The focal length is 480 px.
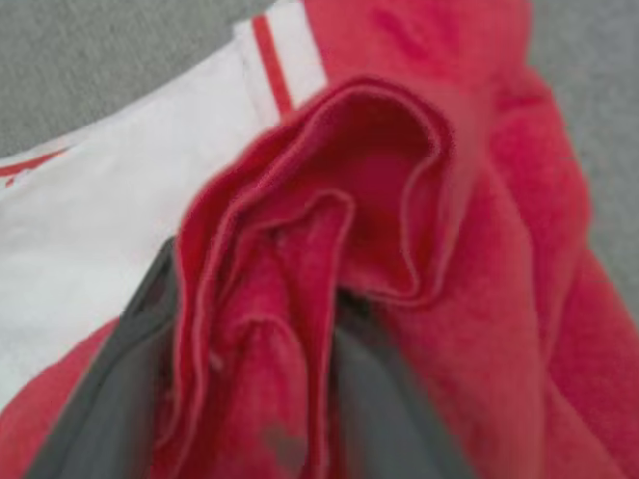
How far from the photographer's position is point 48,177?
12.7 centimetres

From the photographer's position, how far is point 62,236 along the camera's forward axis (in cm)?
12.9

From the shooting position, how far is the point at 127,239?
0.127m

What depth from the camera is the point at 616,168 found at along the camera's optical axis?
0.122 meters

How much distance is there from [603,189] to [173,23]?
0.121 metres

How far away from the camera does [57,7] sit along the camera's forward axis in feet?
0.441

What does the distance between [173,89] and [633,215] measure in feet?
0.393

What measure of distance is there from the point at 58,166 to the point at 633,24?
15.6 centimetres

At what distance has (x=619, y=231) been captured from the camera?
0.396 ft

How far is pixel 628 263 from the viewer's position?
120 millimetres

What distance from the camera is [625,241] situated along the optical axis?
0.396ft

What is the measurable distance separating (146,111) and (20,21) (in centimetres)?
5.9

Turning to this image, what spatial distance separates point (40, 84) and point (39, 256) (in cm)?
5.5

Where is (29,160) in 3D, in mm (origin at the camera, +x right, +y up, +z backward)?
(-88, 24, -131)

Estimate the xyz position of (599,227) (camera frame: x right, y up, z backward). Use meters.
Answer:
(0.065, 0.003, -0.121)

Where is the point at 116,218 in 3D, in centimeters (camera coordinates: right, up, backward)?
(-5.8, 0.6, -12.7)

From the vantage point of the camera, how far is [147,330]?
85mm
